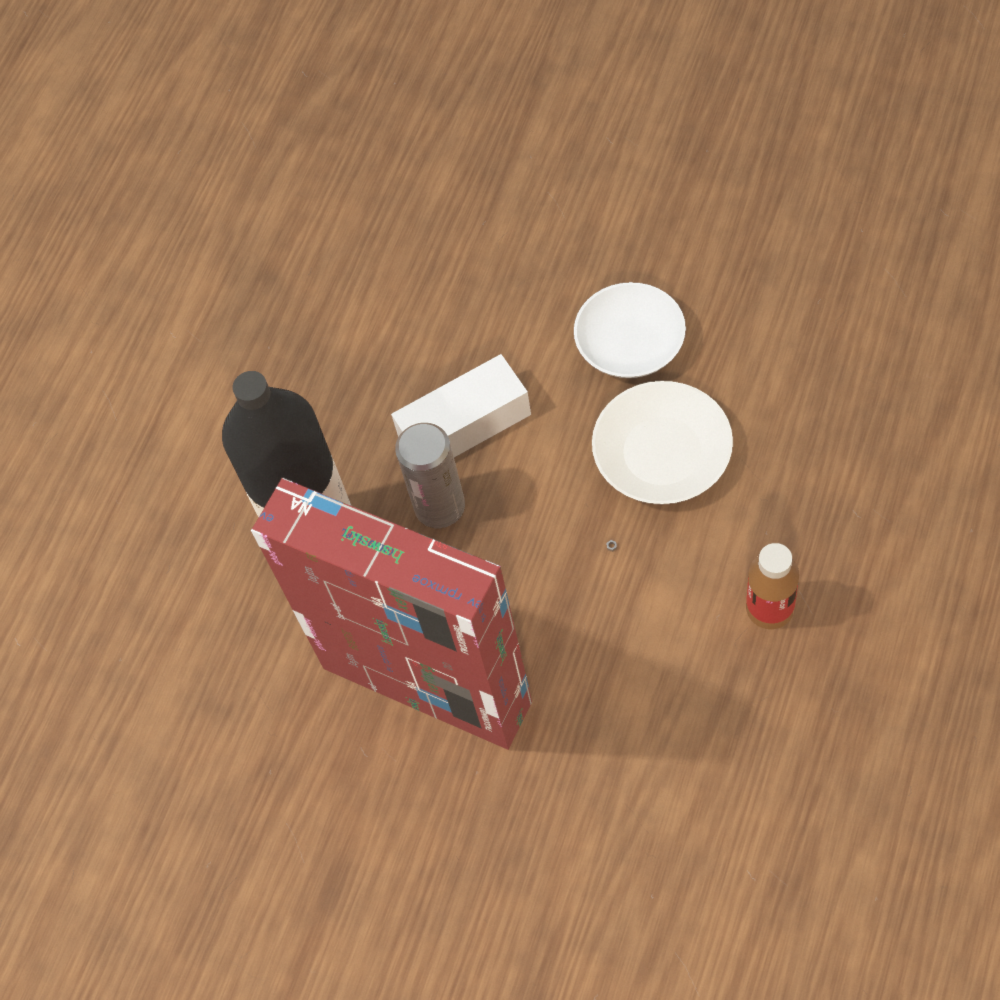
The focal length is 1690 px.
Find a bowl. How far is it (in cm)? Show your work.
Position in the image: (629, 330)
Endpoints: (574, 330), (684, 330)
Span in the image = 684 - 574 = 110 px
Actual span ≈ 11.6 cm
Depth = focal length · actual span / span in the image = 1690 · 11.6 / 110 = 178.2 cm
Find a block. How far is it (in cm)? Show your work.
Position in the image: (471, 405)
Endpoints: (446, 384), (478, 442)
Span in the image = √((478 - 446)² + (442 - 384)²) = 66 px
Actual span ≈ 7.0 cm
Depth = focal length · actual span / span in the image = 1690 · 7.0 / 66 = 179.2 cm
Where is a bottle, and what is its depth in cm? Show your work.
Position in the image: (772, 587)
Endpoints: (748, 584), (797, 588)
Span in the image = √((797 - 748)² + (588 - 584)²) = 49 px
Actual span ≈ 4.5 cm
Depth = focal length · actual span / span in the image = 1690 · 4.5 / 49 = 155.2 cm
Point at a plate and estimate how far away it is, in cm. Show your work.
Position in the image: (662, 442)
Endpoints: (592, 442), (732, 442)
Span in the image = 732 - 592 = 140 px
Actual span ≈ 14.2 cm
Depth = focal length · actual span / span in the image = 1690 · 14.2 / 140 = 171.4 cm
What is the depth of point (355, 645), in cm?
154.4
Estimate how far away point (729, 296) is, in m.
1.82
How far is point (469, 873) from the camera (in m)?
1.56
